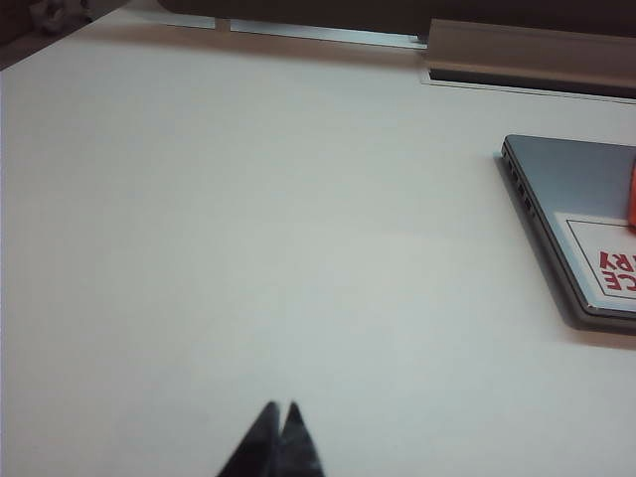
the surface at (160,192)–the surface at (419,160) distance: 24 cm.
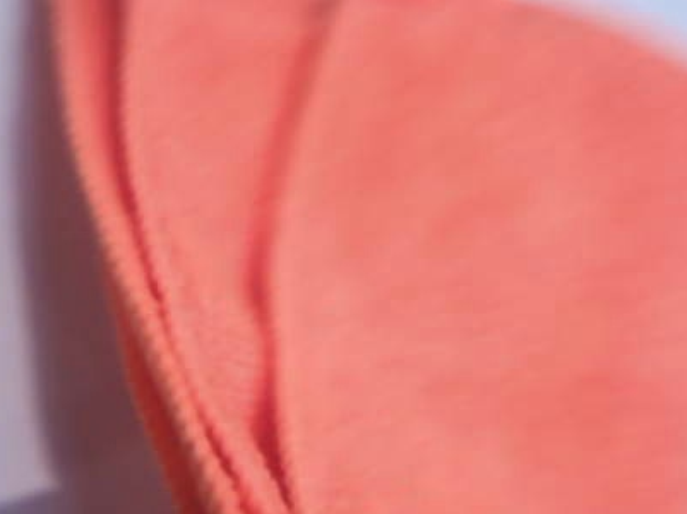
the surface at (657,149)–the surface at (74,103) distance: 14 cm.
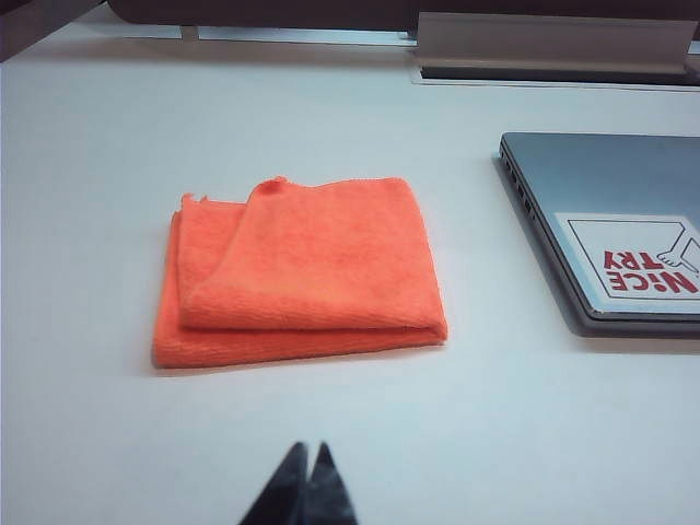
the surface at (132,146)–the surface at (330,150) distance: 18 cm.
